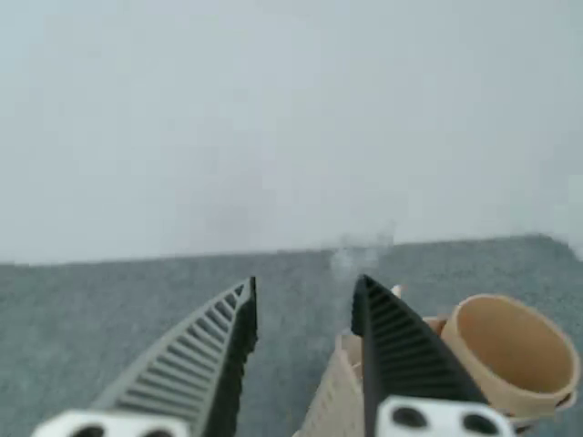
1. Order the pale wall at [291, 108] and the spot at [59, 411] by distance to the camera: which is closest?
The spot at [59, 411].
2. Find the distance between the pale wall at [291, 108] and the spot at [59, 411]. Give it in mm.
Around 344 mm.
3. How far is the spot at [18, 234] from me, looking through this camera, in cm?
40 cm from the camera.
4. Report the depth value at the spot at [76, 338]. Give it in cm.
Its depth is about 39 cm.
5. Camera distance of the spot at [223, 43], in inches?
It's roughly 14 in from the lens.
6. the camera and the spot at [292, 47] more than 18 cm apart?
yes
